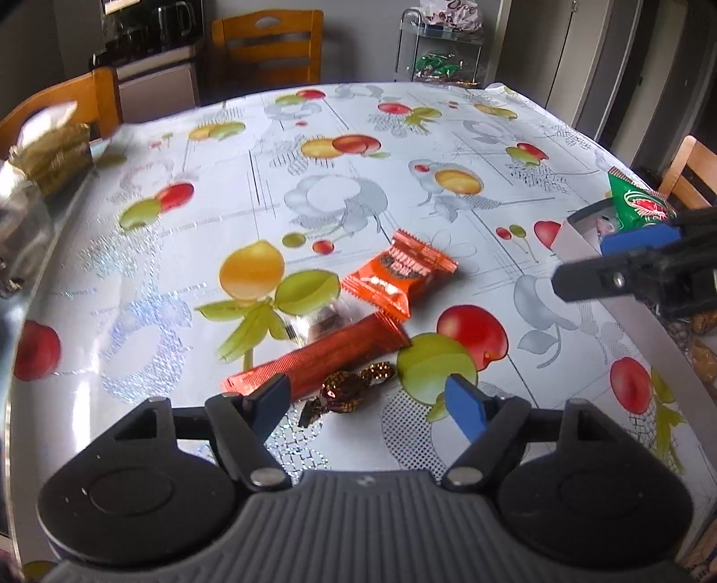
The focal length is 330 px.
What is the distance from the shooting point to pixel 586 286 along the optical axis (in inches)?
4.81

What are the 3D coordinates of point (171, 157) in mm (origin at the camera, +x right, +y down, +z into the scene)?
(-253, -187, 357)

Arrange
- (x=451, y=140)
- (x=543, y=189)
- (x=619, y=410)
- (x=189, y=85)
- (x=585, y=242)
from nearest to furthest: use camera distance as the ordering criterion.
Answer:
(x=619, y=410) < (x=585, y=242) < (x=543, y=189) < (x=451, y=140) < (x=189, y=85)

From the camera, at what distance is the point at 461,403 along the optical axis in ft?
0.382

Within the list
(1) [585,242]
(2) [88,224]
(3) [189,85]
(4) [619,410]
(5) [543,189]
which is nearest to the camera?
(4) [619,410]

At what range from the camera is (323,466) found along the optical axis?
0.164 metres

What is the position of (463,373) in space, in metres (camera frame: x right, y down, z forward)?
(0.065, 0.048, 0.205)

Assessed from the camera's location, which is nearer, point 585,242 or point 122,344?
point 122,344

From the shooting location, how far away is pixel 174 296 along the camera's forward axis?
22.5 centimetres

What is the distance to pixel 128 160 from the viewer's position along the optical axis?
35.6cm

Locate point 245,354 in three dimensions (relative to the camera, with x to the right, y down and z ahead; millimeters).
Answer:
(-76, 36, 202)

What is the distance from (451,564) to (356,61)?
1.575 meters

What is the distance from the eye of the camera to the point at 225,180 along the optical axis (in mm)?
323

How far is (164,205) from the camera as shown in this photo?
0.965 ft

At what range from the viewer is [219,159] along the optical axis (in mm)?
350

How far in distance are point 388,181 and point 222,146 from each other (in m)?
0.228

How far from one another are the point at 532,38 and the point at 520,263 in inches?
94.67

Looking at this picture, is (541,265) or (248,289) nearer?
(248,289)

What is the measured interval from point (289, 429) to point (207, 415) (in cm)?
10.0

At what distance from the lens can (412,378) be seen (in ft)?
0.660

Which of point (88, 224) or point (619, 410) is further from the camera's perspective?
point (88, 224)

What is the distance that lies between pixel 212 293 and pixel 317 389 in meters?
0.113

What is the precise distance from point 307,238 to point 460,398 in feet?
0.640
